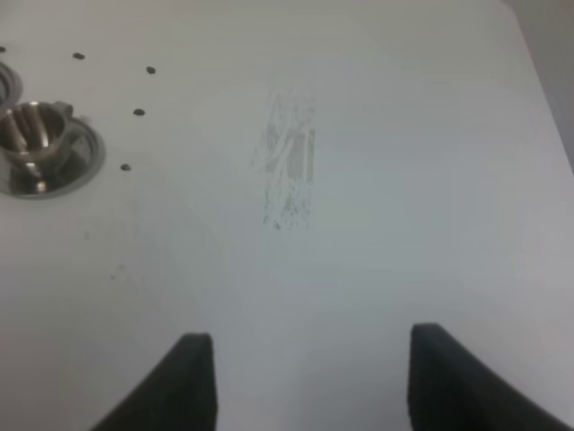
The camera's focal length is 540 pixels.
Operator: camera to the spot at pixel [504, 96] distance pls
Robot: 20.6 in from the camera.
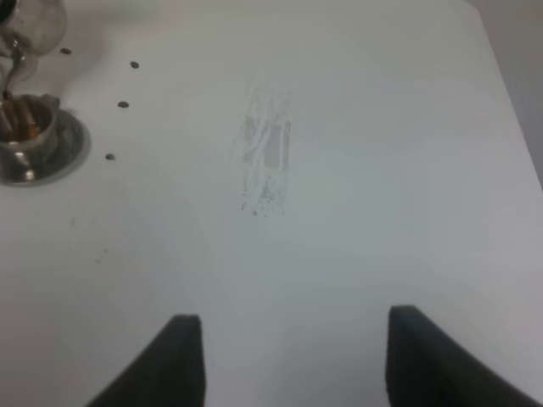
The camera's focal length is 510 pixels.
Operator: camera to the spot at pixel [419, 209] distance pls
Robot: 11.8 in from the camera.
